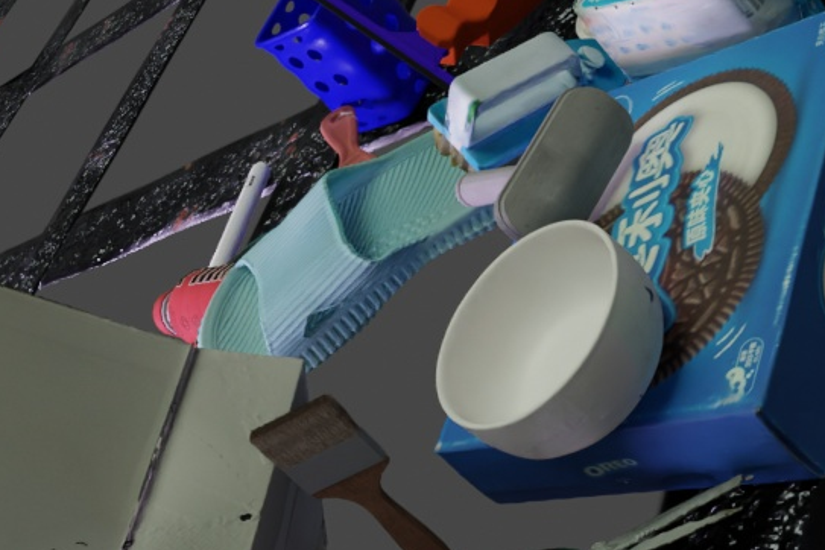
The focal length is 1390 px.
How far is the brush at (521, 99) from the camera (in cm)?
83.1
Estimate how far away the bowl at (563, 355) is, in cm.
60.8
